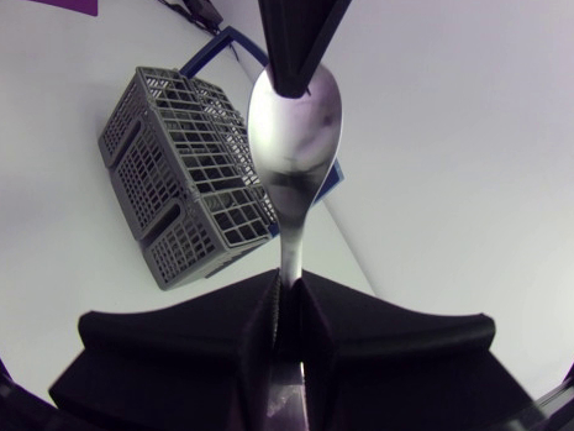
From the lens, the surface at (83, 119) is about 11.1 inches away.
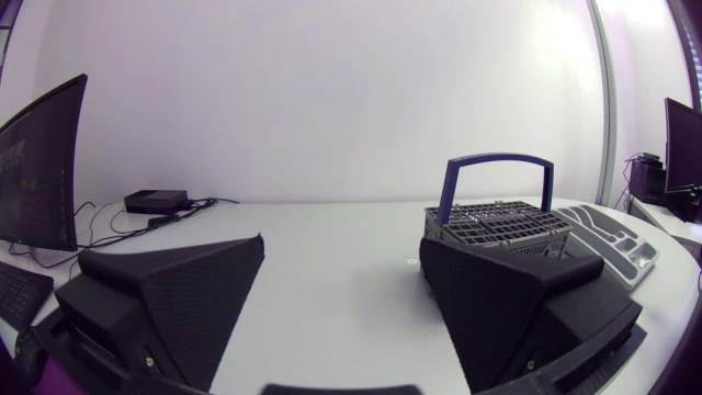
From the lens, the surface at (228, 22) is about 26.7 inches away.
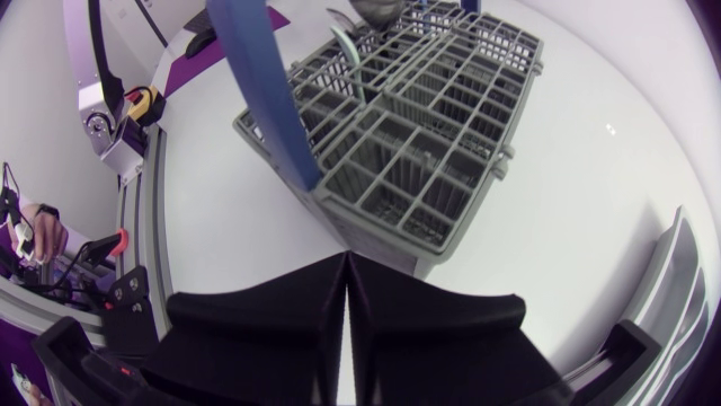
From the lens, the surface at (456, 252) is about 7.9 inches away.
